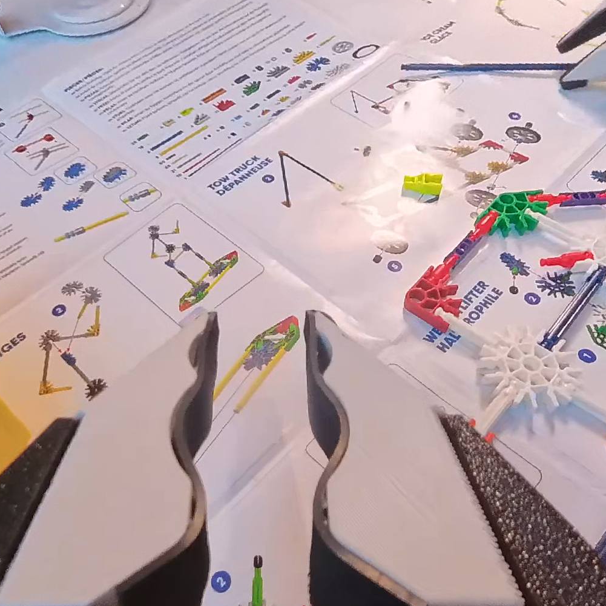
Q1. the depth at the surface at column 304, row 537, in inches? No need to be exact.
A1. 6

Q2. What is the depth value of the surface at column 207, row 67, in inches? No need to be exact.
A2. 14

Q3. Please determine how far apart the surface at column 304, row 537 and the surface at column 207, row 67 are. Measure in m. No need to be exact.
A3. 0.31

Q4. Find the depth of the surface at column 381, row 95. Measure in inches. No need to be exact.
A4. 13

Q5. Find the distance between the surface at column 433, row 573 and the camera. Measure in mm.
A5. 64

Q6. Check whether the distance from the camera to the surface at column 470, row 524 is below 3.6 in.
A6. Yes.

